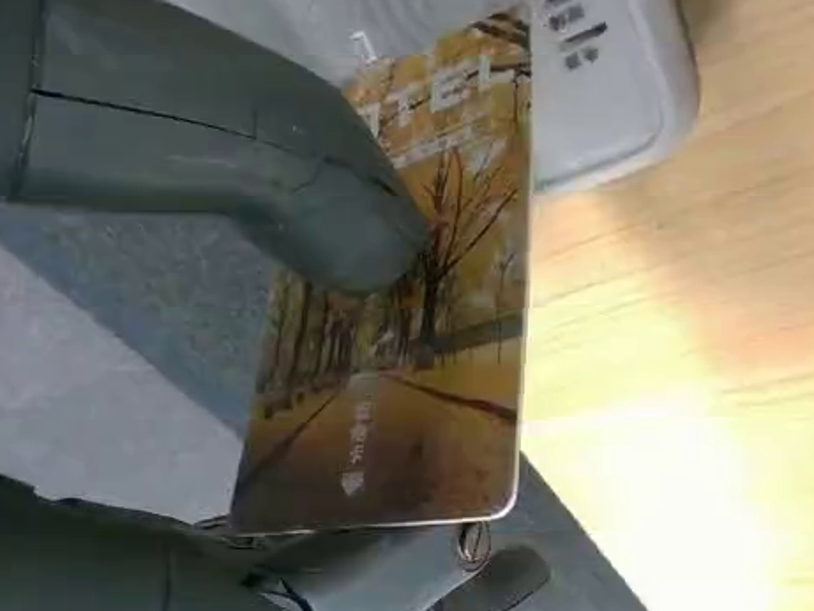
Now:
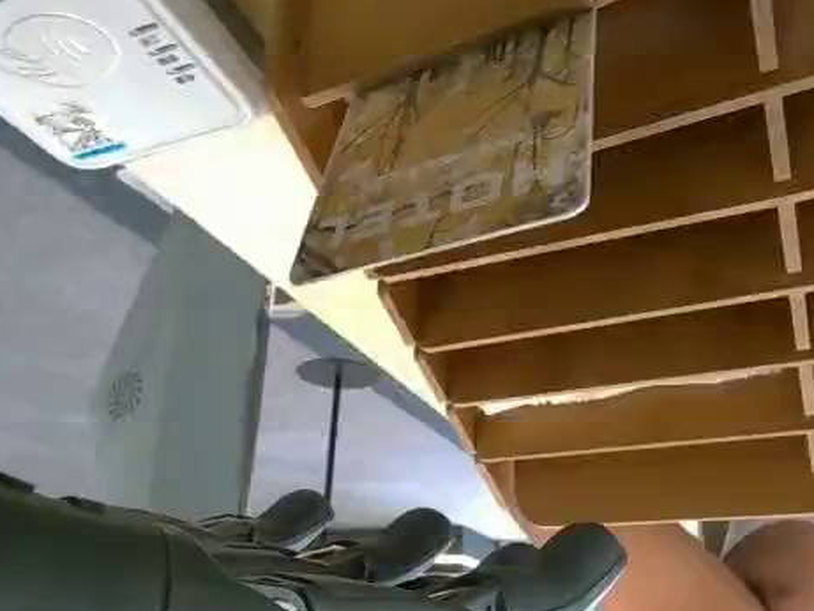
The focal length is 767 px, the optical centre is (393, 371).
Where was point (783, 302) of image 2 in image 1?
out of view
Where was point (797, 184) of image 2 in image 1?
out of view
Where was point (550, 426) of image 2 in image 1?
out of view
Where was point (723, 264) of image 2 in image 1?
out of view
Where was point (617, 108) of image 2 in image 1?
out of view
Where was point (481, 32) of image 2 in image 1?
out of view
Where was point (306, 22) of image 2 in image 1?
out of view
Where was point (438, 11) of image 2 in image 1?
out of view
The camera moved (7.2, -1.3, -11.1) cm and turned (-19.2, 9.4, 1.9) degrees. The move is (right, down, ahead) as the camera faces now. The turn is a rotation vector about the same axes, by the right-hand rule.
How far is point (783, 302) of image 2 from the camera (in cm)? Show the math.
In image 1: out of view, so can't triangulate
Depth ≈ 20.1 cm
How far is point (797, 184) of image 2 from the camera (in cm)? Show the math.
In image 1: out of view, so can't triangulate
Depth ≈ 16.2 cm
